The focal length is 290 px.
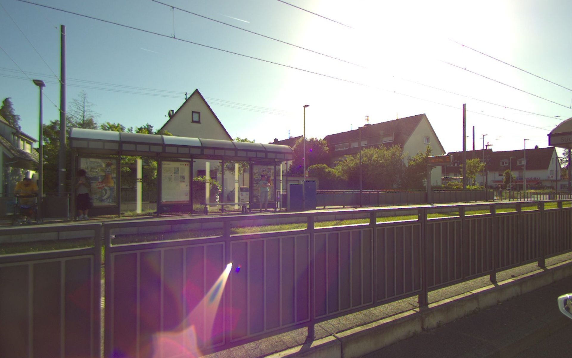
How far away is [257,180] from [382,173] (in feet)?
71.6

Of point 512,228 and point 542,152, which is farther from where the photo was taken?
point 542,152

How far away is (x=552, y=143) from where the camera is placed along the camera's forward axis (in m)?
8.86

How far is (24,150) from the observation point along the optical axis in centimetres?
2455

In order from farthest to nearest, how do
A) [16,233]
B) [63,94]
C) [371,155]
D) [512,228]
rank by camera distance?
[371,155], [63,94], [16,233], [512,228]

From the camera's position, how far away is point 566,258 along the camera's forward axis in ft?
15.7

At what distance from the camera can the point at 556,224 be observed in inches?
194

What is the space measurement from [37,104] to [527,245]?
13960 mm

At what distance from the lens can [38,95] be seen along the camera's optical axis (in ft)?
33.3

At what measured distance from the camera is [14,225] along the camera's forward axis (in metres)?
7.88

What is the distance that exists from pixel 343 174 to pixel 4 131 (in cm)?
3071

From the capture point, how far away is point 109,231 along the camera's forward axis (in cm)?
889

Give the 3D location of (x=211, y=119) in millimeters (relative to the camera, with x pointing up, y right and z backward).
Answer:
(5615, -7337, -27917)

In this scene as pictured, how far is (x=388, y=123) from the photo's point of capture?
157 ft

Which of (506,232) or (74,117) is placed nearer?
(506,232)

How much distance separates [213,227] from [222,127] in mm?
20573

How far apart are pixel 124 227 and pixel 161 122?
726 inches

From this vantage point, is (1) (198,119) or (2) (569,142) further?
(1) (198,119)

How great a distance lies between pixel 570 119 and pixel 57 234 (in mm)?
14786

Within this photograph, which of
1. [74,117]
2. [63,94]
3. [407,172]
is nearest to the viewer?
[63,94]

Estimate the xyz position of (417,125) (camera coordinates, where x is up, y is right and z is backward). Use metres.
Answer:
(7.97, 19.34, -43.83)

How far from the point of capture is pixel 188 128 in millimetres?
26863

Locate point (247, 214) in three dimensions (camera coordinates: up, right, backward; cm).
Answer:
(-121, -155, -1120)
